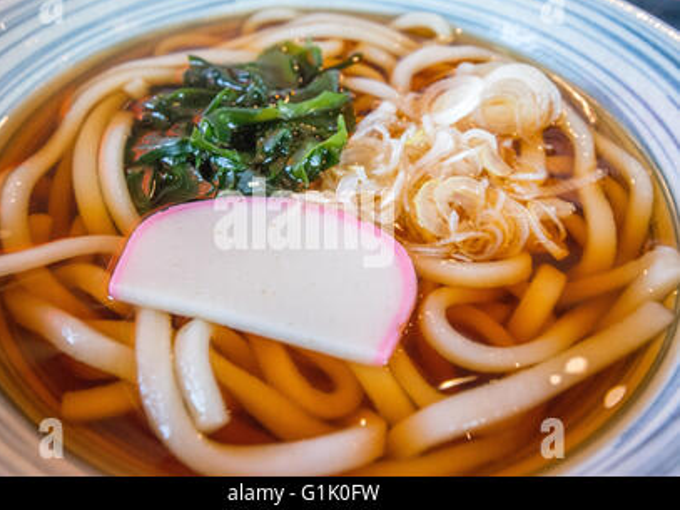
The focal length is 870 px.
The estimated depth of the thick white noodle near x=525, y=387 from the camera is 179 mm.
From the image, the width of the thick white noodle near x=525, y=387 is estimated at 7 mm.
